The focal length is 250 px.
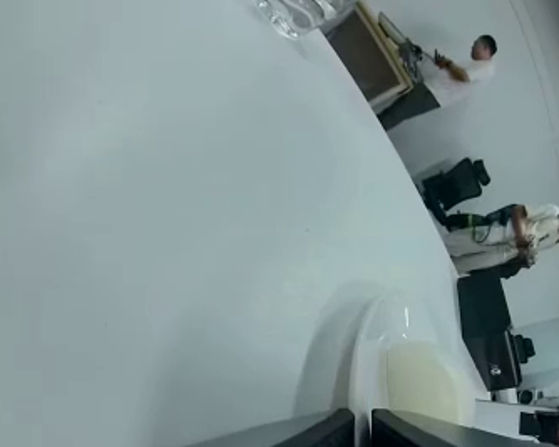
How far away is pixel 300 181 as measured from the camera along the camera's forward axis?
0.488 feet

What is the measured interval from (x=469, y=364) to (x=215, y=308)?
417mm

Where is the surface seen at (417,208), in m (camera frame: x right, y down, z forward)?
(0.193, -0.029, 0.332)

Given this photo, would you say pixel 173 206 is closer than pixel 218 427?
No

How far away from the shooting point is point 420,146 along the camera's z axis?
2.59 metres

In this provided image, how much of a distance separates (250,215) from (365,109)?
0.27 metres

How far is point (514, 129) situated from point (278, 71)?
3150mm

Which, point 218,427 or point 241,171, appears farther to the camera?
point 241,171

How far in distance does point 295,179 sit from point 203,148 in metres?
0.05

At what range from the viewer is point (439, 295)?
10.57 inches

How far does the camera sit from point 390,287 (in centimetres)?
17.9

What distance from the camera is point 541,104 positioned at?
5.622 feet

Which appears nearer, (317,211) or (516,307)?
(317,211)

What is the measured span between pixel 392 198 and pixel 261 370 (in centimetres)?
23.3

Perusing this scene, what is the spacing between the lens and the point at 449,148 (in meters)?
2.44

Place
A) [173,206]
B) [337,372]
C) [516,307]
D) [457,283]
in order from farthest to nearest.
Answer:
[516,307] > [457,283] > [337,372] > [173,206]

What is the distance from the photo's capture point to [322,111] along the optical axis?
8.20 inches

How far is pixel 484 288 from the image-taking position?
317mm

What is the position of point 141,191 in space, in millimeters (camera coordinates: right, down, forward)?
(-45, -11, 86)

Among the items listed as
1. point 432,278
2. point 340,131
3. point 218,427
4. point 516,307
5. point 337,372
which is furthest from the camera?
point 516,307

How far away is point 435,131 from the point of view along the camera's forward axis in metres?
2.43

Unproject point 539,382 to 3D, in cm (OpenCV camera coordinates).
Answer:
(393.9, 233.5, 203.3)

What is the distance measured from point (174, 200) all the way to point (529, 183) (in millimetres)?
3563
